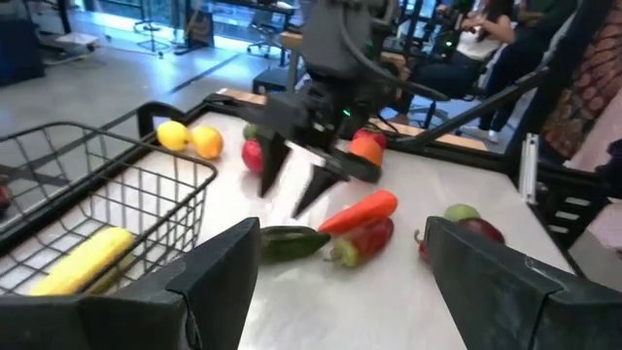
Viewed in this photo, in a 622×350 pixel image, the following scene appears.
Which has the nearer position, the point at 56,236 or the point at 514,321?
the point at 514,321

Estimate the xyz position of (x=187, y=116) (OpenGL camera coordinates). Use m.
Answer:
(-0.274, 0.133, -0.677)

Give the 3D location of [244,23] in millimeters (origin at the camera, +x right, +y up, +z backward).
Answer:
(-874, 1928, -3919)

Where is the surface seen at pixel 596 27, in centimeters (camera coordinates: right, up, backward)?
(50.4, 26.9, -55.8)

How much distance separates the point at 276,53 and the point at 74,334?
4504mm

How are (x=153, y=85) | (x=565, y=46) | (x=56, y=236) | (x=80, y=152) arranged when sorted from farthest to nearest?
(x=153, y=85), (x=80, y=152), (x=565, y=46), (x=56, y=236)

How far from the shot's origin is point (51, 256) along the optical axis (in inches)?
13.82

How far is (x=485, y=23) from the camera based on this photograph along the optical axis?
2044 millimetres

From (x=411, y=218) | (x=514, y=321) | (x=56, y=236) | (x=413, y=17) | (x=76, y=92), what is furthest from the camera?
(x=76, y=92)

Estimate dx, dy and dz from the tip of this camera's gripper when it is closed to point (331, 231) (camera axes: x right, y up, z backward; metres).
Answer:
(0.015, -0.057, -0.338)

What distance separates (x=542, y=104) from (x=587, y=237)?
7.257 ft

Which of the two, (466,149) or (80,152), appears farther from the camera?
(80,152)

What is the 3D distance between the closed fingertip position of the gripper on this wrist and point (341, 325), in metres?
0.273

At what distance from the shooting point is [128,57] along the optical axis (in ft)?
11.621

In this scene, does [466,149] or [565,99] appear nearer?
[466,149]

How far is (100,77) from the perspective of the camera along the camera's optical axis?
2.939m

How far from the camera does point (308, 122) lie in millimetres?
301

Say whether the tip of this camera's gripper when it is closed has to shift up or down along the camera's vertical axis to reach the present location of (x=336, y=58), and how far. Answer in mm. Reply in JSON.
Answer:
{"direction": "up", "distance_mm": 120}

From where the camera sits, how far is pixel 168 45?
12.837ft

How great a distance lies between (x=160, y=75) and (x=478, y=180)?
3.386m

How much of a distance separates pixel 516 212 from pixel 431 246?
0.605 metres

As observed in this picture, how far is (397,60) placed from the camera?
6.466 feet

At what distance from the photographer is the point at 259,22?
12.736 feet

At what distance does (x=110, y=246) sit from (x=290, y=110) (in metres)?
0.239

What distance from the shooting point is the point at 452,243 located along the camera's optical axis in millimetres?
88

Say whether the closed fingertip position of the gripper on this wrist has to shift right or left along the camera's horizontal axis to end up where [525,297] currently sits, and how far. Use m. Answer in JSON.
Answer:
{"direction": "right", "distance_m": 0.032}

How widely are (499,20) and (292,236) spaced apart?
2340mm
